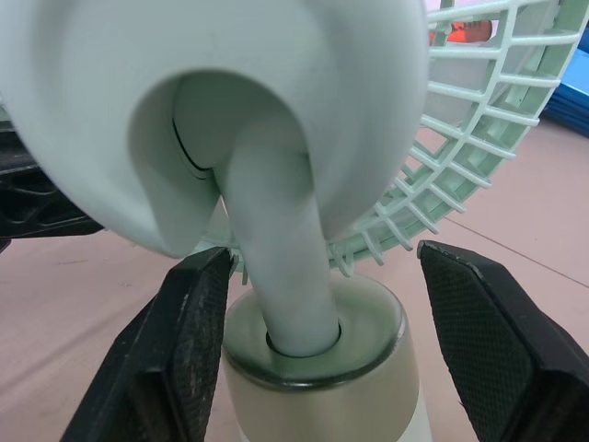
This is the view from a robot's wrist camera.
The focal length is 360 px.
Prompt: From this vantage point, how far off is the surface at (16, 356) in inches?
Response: 8.8 inches

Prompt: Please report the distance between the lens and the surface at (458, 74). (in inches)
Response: 3.1 inches

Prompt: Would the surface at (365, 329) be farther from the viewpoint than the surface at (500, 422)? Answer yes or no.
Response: yes

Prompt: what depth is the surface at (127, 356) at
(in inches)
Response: 2.4 inches

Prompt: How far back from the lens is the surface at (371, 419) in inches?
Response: 3.9 inches

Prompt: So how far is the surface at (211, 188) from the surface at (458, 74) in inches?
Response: 2.3 inches

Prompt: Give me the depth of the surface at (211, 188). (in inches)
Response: 2.7 inches

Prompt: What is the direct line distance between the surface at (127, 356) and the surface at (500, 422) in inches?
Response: 2.6 inches

